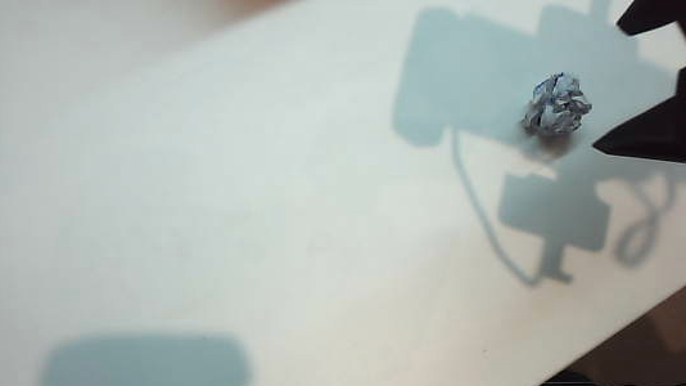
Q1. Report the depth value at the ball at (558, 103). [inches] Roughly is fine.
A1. Around 13 inches

